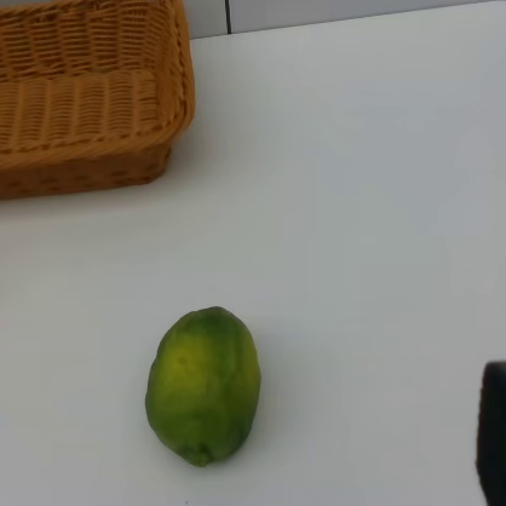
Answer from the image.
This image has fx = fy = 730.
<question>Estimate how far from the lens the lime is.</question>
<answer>The depth is 36.1 centimeters.</answer>
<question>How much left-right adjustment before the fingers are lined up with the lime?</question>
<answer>Roughly 0.4 centimeters left for the lime.</answer>
